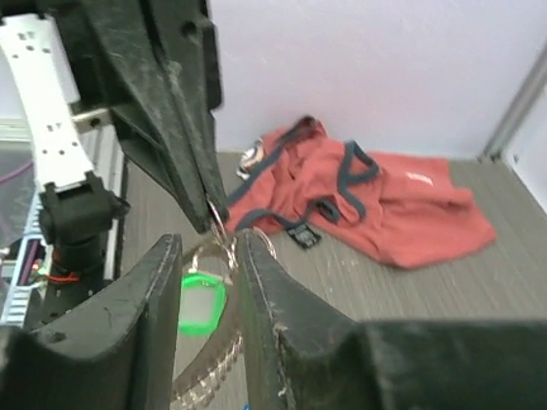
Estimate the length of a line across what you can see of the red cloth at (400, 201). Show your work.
True size ≈ 37.8 cm
Endpoints: (254, 170), (488, 221)
Size in the image = √((488 − 254)² + (221 − 170)²) = 239 px
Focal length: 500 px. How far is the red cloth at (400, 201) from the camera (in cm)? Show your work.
Depth = focal length × true size ÷ size in the image = 500 × 37.8 ÷ 239 = 79.1 cm
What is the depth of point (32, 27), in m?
0.539
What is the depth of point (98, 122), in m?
0.256
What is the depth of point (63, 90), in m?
0.592
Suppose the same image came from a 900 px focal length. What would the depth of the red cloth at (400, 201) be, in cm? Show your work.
Depth = focal length × true size ÷ size in the image = 900 × 37.8 ÷ 239 = 142.3 cm
